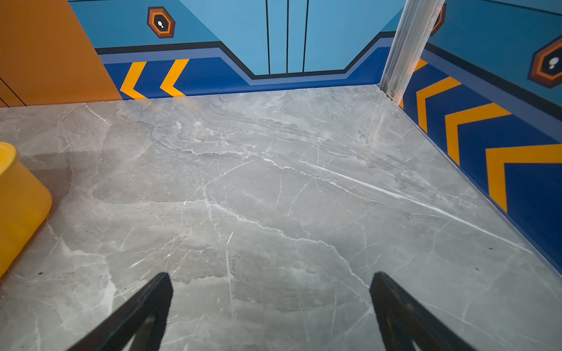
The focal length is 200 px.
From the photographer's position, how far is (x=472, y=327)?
5.76 inches

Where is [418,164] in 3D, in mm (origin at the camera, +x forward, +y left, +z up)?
(258, -187, 8)

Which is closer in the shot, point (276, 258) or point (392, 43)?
point (276, 258)

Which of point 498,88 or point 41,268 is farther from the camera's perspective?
point 498,88

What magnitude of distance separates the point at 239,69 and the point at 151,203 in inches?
12.02

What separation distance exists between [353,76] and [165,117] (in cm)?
39.4

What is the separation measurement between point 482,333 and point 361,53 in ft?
1.419

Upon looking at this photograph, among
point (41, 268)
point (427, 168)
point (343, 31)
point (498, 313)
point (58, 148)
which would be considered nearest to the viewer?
point (498, 313)

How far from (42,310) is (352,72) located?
1.793ft

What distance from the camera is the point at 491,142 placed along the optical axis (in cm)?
27.0

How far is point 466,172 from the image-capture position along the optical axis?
1.008 ft

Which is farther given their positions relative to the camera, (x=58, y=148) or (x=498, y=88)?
(x=58, y=148)

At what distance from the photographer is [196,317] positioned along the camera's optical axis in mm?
154

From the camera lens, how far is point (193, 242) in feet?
0.640

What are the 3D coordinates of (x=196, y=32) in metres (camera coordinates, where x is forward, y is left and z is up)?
(0.363, 0.145, 0.237)

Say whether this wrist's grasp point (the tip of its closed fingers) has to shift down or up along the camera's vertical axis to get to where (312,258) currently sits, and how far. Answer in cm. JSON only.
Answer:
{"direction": "down", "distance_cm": 2.5}

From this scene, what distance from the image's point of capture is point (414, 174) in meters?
0.246

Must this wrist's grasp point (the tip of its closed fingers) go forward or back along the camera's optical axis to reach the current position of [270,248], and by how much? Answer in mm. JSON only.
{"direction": "forward", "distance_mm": 95}

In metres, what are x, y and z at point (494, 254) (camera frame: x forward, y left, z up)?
(0.181, -0.201, -0.072)

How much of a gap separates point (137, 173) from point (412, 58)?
0.517m

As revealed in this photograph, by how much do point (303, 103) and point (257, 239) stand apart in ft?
0.854

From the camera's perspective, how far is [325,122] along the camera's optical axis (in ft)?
1.065

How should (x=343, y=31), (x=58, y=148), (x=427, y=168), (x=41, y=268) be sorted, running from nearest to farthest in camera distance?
(x=41, y=268) → (x=427, y=168) → (x=58, y=148) → (x=343, y=31)

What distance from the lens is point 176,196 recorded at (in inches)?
9.11

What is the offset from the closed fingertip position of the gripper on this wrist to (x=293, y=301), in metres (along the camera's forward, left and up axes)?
(0.066, -0.016, -0.049)

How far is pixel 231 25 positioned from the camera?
360mm

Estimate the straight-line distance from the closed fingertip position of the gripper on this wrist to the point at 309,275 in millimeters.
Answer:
91
